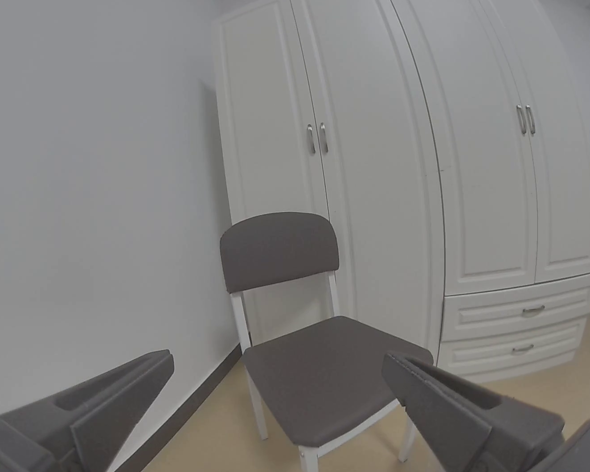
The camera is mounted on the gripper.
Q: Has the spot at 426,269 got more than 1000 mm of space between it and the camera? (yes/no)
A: no
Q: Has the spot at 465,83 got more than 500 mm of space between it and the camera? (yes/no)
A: yes
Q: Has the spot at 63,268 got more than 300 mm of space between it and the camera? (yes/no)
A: yes
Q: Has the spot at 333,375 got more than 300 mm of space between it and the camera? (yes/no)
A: yes
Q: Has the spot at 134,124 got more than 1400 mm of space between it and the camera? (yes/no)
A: no
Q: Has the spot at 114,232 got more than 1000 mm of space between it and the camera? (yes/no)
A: no
